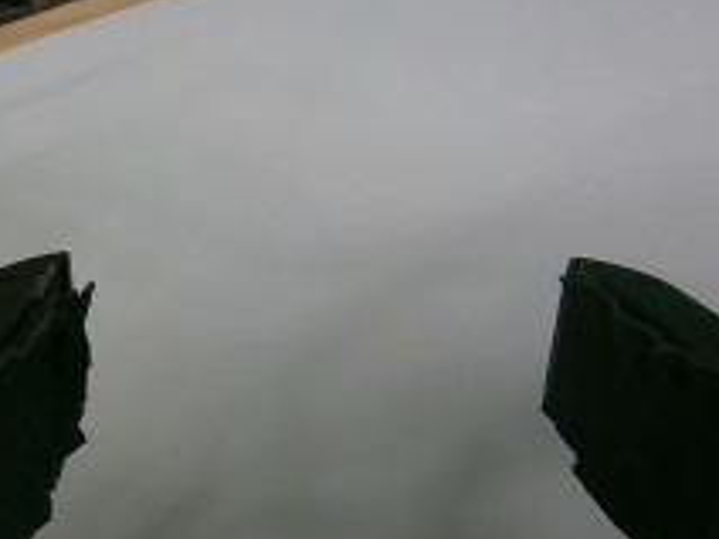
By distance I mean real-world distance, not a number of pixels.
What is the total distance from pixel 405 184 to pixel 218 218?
80 mm

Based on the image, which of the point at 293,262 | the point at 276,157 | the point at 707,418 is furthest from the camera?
the point at 276,157

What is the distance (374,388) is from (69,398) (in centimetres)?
14.7

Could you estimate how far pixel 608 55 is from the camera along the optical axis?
417 millimetres

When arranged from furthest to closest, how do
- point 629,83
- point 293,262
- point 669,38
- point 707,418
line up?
point 669,38 > point 629,83 > point 293,262 > point 707,418

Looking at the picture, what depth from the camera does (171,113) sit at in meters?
0.37

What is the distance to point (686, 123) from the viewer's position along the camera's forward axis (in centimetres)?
35.9

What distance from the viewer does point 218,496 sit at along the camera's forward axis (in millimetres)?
199

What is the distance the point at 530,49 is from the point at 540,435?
0.877 ft

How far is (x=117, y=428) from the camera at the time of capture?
0.21 metres

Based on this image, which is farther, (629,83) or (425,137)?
(629,83)

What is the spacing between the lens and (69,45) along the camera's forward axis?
0.44m

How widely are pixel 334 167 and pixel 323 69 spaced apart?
0.331 feet

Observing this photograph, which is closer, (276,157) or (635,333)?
(635,333)

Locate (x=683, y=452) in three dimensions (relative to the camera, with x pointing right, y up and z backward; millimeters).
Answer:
(33, -19, -81)

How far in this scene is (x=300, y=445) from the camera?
0.21 meters

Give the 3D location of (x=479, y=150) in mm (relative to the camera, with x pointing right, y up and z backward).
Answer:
(52, 53, -340)

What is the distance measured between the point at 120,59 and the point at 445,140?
20.5 centimetres

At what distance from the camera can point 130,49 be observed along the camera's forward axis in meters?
0.43

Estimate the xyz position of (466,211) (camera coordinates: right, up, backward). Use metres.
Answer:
(0.041, 0.023, -0.305)

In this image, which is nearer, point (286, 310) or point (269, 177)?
point (286, 310)

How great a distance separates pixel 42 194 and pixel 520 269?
0.20 meters

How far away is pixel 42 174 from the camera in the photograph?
324mm
